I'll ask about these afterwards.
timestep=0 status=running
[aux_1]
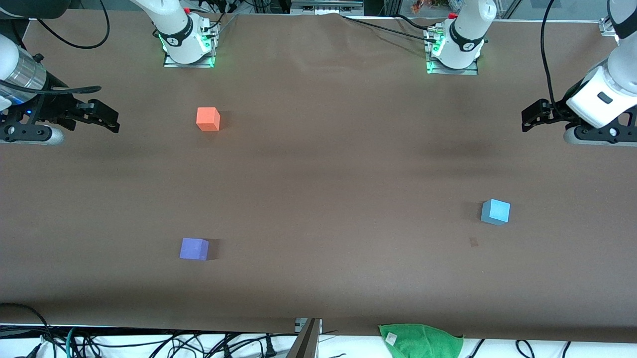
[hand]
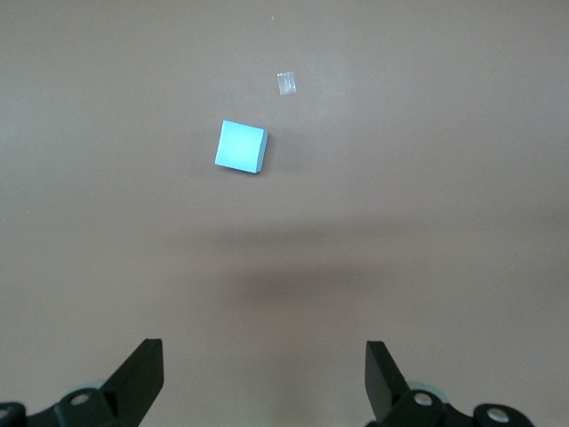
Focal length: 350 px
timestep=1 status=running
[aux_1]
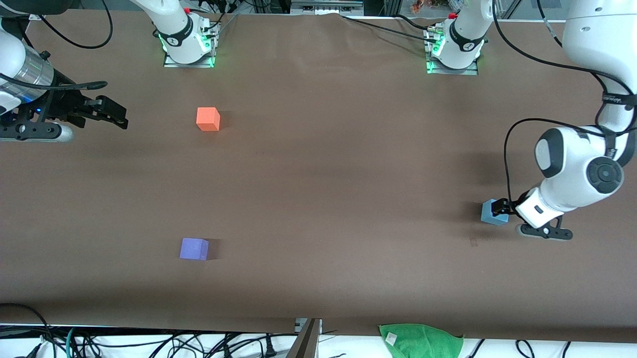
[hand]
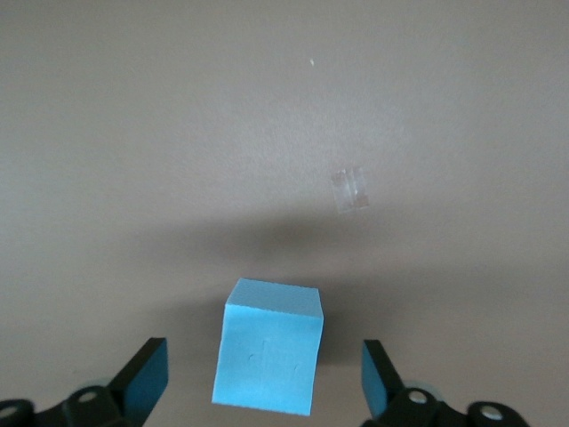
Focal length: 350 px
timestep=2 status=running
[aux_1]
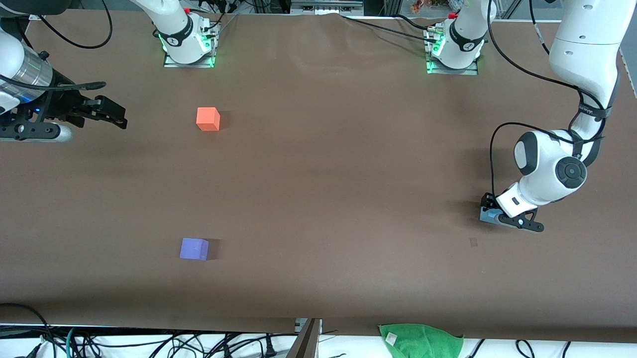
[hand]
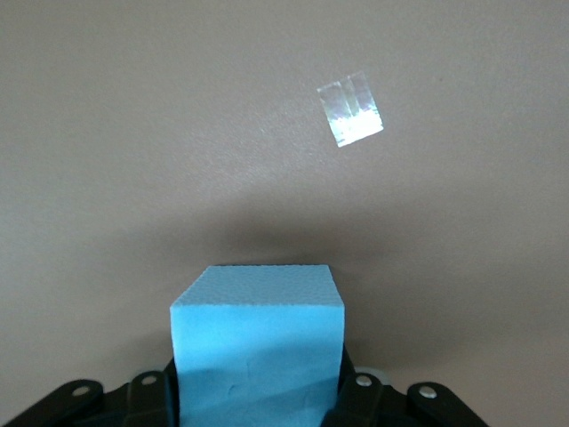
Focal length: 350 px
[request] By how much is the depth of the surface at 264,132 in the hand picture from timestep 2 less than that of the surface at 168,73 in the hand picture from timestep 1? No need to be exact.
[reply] 0.09 meters
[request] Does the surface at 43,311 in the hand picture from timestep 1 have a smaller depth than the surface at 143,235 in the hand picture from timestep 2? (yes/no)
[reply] no
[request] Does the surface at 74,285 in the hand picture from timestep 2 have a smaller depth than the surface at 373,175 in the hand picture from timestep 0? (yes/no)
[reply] yes
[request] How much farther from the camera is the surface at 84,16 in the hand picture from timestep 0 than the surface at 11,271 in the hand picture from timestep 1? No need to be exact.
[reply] 0.24 meters
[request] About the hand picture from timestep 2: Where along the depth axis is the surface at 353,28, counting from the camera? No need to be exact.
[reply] approx. 0.15 meters
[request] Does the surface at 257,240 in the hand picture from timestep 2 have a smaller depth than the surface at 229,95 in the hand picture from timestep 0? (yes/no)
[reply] yes
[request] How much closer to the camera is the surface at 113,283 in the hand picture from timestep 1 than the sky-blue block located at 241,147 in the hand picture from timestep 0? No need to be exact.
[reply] 0.22 meters
